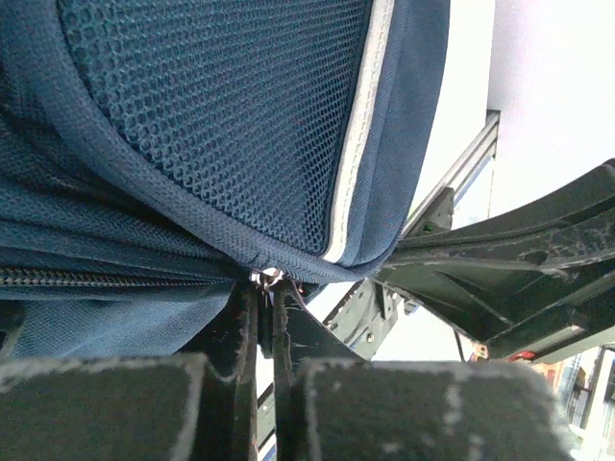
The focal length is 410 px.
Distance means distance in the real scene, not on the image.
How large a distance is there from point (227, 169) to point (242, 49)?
34 mm

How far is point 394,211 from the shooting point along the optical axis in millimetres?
172

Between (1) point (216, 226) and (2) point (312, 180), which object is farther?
(2) point (312, 180)

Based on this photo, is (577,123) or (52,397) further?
(577,123)

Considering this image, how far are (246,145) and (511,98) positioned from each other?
662 millimetres

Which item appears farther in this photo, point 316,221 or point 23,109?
point 316,221

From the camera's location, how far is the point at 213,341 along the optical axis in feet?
0.27

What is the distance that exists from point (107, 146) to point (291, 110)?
0.06 metres

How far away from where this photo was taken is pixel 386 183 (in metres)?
0.17

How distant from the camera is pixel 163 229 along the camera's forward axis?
0.366 feet

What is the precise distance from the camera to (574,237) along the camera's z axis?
198mm

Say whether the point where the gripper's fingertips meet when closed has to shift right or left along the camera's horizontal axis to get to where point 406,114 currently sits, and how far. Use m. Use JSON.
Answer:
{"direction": "right", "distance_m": 0.057}

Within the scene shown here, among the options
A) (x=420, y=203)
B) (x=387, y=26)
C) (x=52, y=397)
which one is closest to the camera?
(x=52, y=397)

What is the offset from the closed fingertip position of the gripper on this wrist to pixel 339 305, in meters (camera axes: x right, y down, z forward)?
(0.045, 0.054, 0.254)

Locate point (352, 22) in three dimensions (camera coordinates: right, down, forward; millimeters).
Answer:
(15, -74, 148)

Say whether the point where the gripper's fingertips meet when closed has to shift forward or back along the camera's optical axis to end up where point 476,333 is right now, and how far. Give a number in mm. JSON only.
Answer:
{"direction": "forward", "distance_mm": 93}

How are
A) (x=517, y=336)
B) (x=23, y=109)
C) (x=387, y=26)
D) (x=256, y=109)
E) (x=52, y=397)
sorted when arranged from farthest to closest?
(x=517, y=336)
(x=387, y=26)
(x=256, y=109)
(x=23, y=109)
(x=52, y=397)

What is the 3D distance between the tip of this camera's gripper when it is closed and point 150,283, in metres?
0.04

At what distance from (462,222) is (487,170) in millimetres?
115

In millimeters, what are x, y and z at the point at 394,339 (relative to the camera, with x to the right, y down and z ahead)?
(111, 141, 543)

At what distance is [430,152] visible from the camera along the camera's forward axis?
0.50 m

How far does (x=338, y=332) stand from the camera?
0.41 m

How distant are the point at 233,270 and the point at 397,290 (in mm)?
136

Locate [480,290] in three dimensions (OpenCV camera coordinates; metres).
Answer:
(0.093, 0.033, 0.231)

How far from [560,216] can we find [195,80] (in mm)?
188

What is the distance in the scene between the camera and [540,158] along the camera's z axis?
2.258 feet

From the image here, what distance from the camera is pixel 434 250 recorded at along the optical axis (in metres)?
0.22
